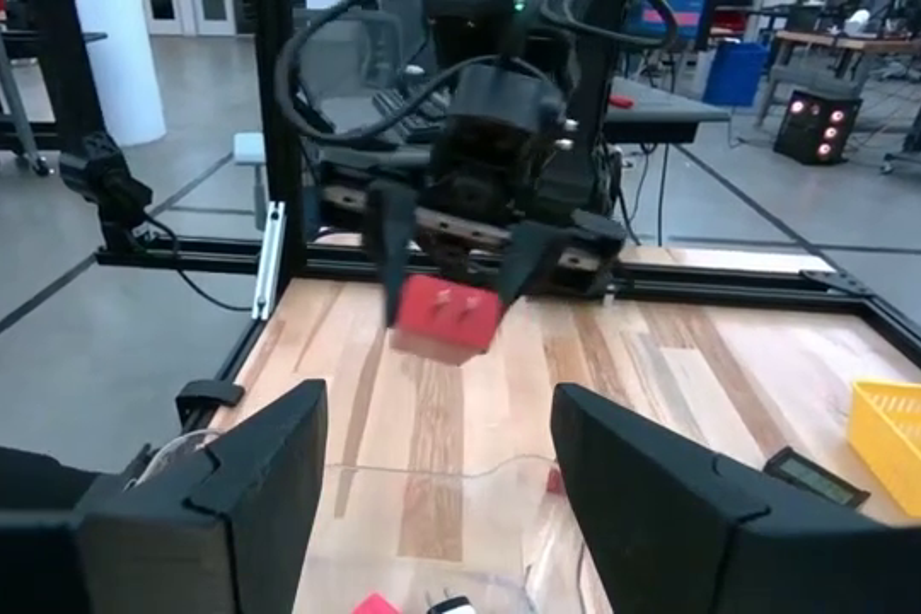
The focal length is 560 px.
[request] Where's the red plug block @ column 451, row 312 relative to the claw, left or right? Reply in plain English.
[reply] Aligning the TCP with the red plug block @ column 451, row 312 requires a shift to the right.
[request] How far is the red plug block @ column 451, row 312 beyond where the jaws currently end, along the gripper axis? Reply in plain English.
[reply] The remaining forward travel before the fingers are even with the red plug block @ column 451, row 312 is 6.2 inches.
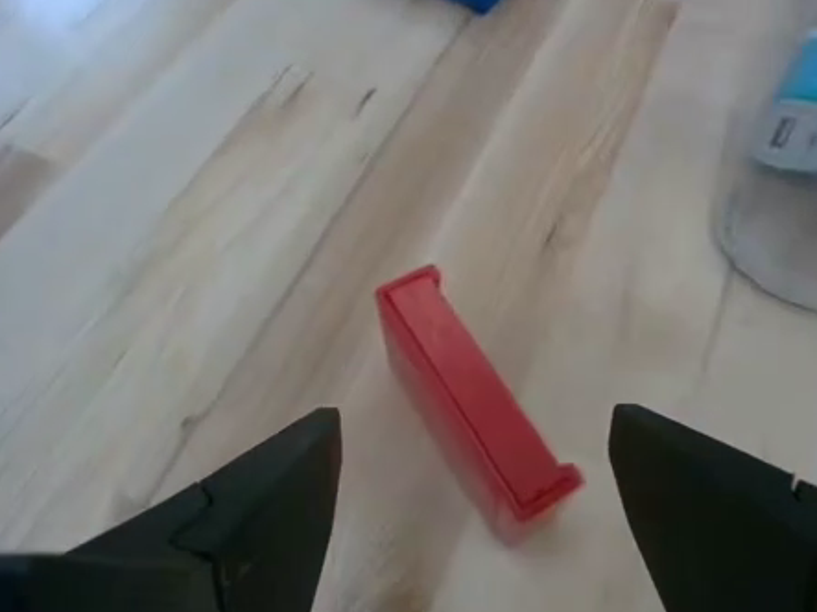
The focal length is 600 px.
[request] How far is the red block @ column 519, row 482 beyond where the jaws currently end, along the gripper axis? Reply in plain English.
[reply] The remaining forward travel before the fingers are even with the red block is 0.3 inches.
